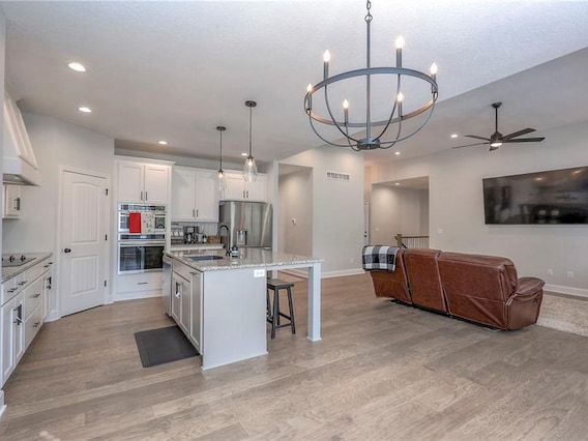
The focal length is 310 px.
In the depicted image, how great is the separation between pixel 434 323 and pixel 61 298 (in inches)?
194

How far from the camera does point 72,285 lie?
450 cm

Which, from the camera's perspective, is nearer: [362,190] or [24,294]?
[24,294]

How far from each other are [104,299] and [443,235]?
7196 millimetres

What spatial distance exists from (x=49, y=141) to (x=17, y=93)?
97 centimetres

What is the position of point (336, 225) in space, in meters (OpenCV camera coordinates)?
(1.06, 0.11, 7.57)

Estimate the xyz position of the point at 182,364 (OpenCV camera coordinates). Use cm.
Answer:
(-100, 131, 289)

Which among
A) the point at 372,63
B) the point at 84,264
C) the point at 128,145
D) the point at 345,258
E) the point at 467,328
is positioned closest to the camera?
the point at 372,63

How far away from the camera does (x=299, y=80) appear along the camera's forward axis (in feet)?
9.69

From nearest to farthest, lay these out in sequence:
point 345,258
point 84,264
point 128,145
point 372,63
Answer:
point 372,63 → point 84,264 → point 128,145 → point 345,258

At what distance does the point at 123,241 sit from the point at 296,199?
159 inches

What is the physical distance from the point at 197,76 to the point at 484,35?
2.37 m

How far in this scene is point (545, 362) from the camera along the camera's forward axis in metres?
2.78

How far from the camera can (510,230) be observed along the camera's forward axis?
20.6 feet

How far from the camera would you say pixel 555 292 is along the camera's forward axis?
220 inches

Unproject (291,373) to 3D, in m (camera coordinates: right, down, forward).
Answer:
(-0.02, 1.31, 2.68)

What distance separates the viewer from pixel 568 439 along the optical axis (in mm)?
1798

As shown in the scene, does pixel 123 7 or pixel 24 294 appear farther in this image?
pixel 24 294

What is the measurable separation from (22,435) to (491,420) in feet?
9.55

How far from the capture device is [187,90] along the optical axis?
3.25 m

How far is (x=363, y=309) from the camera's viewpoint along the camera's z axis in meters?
4.62

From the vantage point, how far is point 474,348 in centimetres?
314
